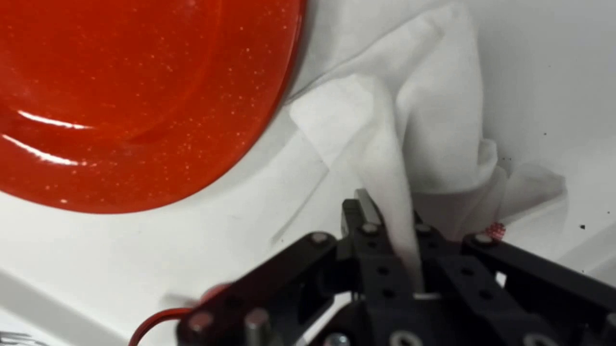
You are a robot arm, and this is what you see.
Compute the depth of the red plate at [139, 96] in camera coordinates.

It's roughly 0.196 meters from the lens.

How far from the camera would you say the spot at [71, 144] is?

Looks like 0.210 meters.

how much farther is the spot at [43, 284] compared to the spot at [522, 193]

Roughly 0.088 meters.

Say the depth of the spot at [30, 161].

0.210 meters, roughly.

